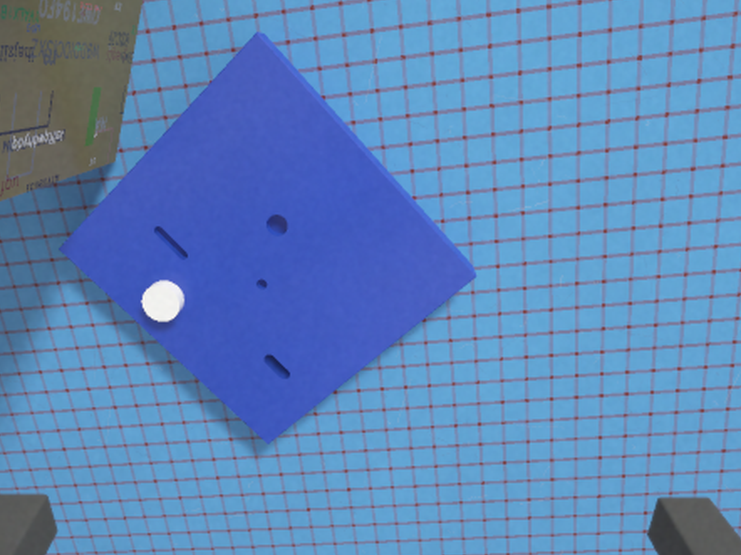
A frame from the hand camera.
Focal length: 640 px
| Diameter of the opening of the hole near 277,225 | 9 mm |
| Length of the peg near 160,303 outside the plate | 7 mm |
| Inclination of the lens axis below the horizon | 72° |
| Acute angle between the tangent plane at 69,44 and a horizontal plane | 90° |
